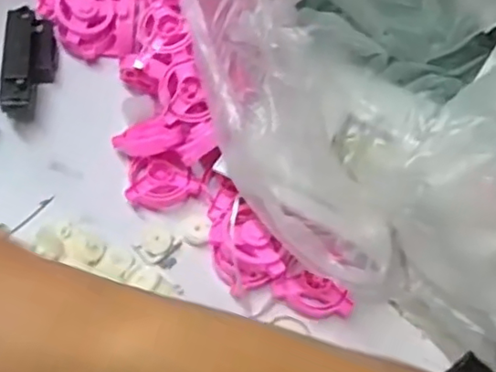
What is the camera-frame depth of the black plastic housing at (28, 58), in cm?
49.2
